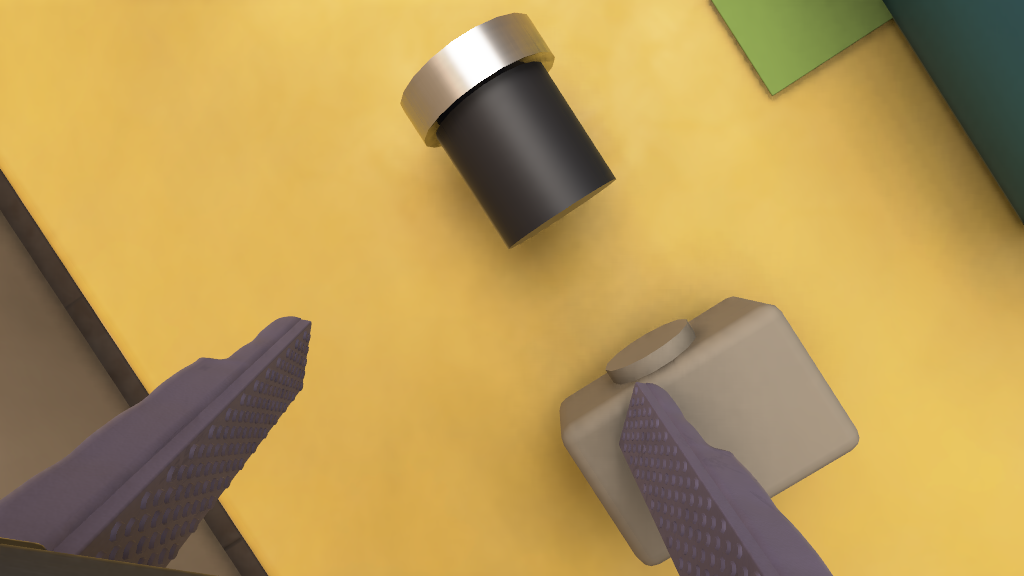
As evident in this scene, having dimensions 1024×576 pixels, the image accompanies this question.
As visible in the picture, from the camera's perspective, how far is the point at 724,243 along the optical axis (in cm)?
28.2

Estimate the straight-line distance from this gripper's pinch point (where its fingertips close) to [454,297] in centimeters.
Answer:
9.0

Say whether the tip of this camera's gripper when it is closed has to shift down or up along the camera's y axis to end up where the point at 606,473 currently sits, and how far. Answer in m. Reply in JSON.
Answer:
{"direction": "down", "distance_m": 0.033}

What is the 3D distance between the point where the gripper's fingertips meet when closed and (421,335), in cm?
9.2

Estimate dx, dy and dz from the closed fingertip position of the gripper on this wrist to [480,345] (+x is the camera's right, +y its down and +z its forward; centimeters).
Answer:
(-0.1, -0.5, 8.5)

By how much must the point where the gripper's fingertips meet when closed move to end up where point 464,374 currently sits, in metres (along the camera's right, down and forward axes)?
(-0.009, 0.009, 0.087)

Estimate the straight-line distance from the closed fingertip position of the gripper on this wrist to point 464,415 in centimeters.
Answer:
9.3

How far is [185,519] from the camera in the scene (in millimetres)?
121

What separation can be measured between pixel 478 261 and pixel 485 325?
3.0 centimetres

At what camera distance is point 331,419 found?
297 mm

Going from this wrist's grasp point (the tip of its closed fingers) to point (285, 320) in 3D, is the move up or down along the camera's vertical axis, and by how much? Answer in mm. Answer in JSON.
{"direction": "up", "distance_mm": 22}

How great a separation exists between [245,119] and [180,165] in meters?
0.039

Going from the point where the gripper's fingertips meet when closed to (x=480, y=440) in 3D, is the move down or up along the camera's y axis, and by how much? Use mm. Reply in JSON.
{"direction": "down", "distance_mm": 41}

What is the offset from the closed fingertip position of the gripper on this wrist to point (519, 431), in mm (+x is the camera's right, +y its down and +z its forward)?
(17, 36, 87)

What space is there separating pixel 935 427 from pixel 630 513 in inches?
6.56

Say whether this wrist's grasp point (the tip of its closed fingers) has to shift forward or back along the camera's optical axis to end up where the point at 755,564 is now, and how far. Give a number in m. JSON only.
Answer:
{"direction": "back", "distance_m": 0.089}

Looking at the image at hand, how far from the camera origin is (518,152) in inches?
8.15

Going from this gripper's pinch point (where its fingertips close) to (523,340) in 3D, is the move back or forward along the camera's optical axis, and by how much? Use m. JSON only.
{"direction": "forward", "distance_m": 0.084}

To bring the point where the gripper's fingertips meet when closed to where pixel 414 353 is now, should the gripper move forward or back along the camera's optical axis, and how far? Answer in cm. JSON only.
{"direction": "forward", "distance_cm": 8.8}

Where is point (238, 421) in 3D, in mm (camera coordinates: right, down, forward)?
(-63, 31, 142)
